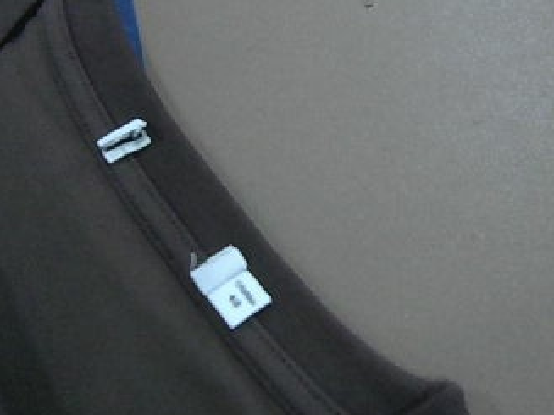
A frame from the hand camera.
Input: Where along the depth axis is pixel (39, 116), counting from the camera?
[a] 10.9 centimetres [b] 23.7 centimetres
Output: b
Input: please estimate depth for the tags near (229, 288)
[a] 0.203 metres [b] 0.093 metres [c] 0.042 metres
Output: a
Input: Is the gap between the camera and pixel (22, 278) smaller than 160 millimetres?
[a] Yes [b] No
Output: b
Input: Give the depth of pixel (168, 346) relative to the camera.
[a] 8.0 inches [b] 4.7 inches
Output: a
